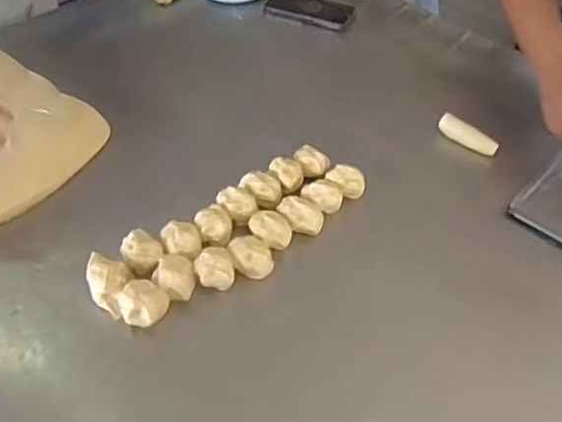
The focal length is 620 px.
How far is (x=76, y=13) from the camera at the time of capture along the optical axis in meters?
1.220

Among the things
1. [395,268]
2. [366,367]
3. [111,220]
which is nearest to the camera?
[366,367]

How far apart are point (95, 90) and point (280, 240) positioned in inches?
17.70

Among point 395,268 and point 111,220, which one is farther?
point 111,220

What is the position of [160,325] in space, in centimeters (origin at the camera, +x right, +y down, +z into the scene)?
(-13.0, 12.4, 71.1)

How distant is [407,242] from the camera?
2.531ft

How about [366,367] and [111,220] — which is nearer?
[366,367]

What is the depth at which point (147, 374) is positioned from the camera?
672 millimetres

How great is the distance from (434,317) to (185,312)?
280mm

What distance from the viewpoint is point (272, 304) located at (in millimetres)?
723

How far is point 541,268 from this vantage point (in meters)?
0.732

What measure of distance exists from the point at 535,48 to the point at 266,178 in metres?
0.450

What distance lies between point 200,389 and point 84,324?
0.153 metres

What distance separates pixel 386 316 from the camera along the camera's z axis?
69.9 cm

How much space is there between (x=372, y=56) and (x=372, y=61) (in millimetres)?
15

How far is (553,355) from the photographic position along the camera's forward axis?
662 millimetres

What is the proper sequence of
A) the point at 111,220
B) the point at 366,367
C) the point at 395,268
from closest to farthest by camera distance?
the point at 366,367 → the point at 395,268 → the point at 111,220

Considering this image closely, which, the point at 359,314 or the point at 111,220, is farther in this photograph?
the point at 111,220

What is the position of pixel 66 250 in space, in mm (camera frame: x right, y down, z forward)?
(-258, 46, 786)

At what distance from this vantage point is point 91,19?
1.202 meters

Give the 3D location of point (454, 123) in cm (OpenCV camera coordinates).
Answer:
(26.4, -13.4, 91.0)

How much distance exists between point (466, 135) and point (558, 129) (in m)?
0.130

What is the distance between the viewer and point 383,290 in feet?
2.380
